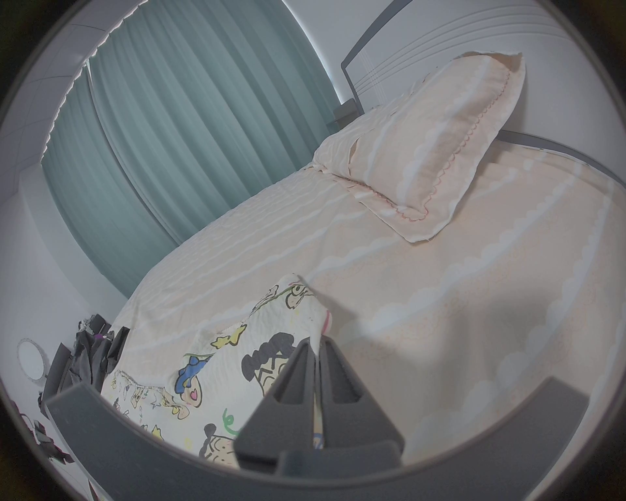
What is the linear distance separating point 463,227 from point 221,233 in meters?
0.667

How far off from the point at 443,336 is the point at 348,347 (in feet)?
0.209

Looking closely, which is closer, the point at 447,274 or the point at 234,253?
the point at 447,274

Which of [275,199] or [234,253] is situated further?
[275,199]

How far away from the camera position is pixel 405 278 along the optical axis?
0.127 m

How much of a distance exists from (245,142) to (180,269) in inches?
39.06

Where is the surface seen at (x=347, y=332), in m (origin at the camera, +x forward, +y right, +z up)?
(0.114, 0.025, -0.059)

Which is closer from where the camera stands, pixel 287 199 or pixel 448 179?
pixel 448 179

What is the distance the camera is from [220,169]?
1086 millimetres

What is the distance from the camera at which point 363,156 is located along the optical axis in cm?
25.0

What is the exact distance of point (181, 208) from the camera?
3.822 feet

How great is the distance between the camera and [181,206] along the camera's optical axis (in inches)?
45.67

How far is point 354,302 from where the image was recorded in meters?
0.131

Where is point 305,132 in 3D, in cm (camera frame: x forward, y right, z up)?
(110.1, -4.8, 88.3)

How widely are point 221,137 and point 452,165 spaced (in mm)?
1354

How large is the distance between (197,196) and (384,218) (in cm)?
143.8

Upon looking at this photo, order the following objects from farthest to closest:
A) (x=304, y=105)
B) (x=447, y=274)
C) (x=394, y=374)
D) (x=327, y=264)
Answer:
(x=304, y=105) > (x=327, y=264) > (x=447, y=274) > (x=394, y=374)

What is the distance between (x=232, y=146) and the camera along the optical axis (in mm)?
1024

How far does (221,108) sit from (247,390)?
1.454 metres

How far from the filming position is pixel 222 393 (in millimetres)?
87

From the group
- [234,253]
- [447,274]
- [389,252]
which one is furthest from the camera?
[234,253]

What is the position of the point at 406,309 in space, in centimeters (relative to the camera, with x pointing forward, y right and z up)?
(10.8, 6.7, -4.2)

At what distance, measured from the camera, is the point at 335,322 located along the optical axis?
124 millimetres
